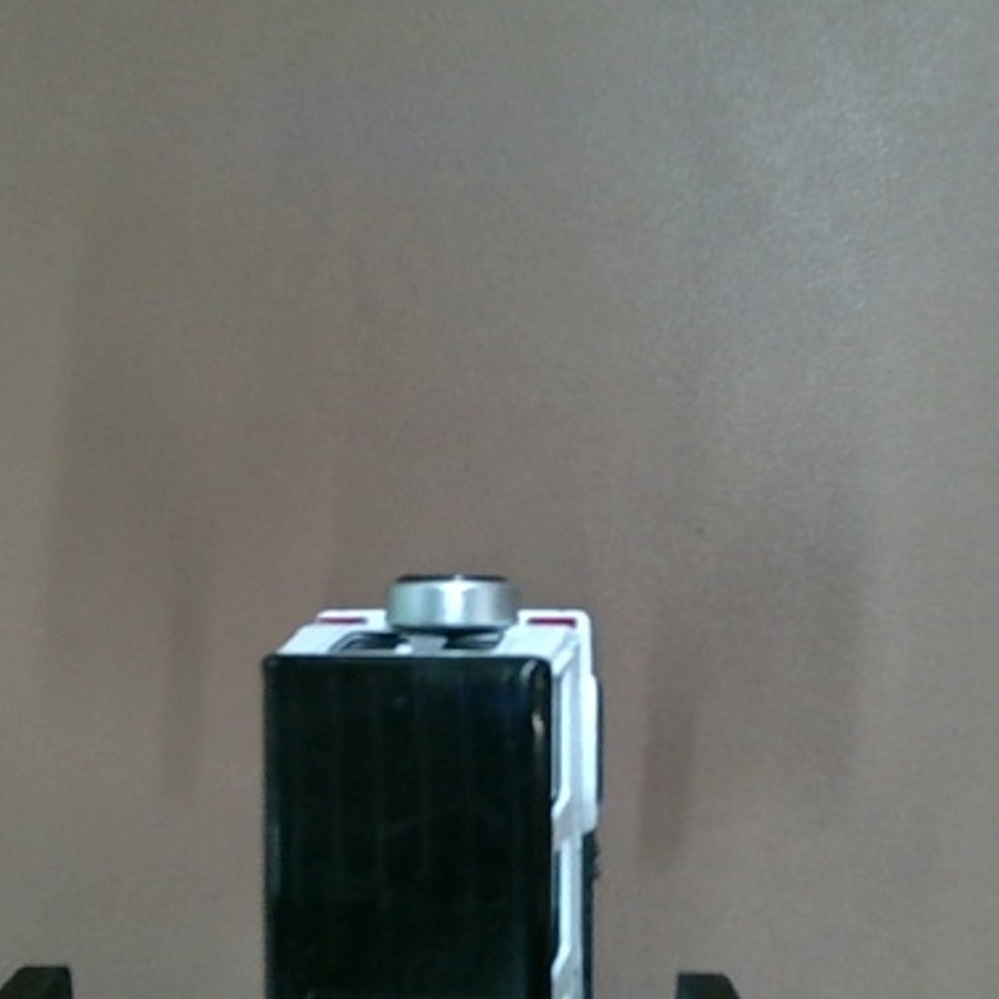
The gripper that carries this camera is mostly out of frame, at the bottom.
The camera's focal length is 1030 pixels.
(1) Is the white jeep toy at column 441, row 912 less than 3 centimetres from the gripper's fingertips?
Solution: no
